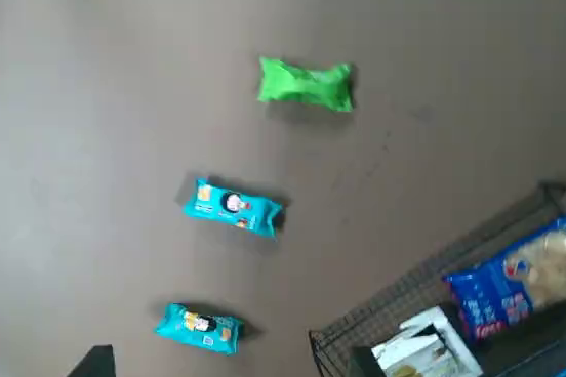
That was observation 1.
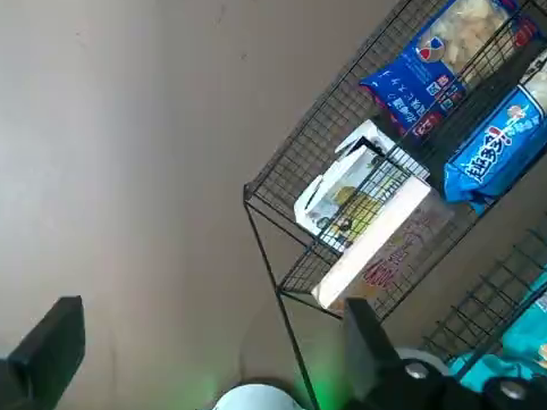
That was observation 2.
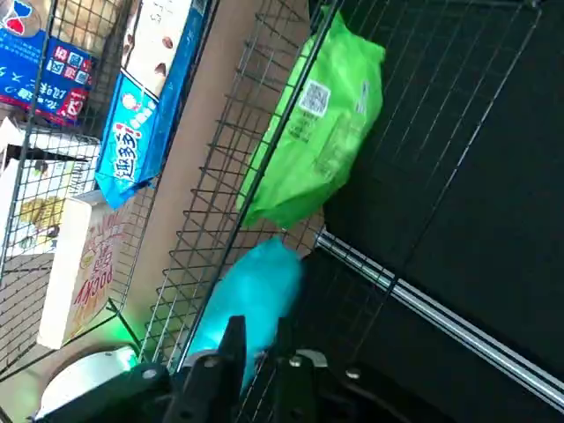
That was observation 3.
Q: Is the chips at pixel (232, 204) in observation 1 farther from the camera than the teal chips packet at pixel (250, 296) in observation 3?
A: yes
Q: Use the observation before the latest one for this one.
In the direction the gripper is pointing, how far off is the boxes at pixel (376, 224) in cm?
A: 25.5 cm
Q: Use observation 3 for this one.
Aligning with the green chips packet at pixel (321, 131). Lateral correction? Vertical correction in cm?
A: 2.9 cm to the right / 9.4 cm up
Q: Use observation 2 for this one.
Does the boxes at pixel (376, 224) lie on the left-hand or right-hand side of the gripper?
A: right
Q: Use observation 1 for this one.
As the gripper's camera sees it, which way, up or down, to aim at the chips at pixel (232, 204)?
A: up
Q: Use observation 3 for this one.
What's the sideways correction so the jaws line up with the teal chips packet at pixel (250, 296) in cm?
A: 1.3 cm to the left
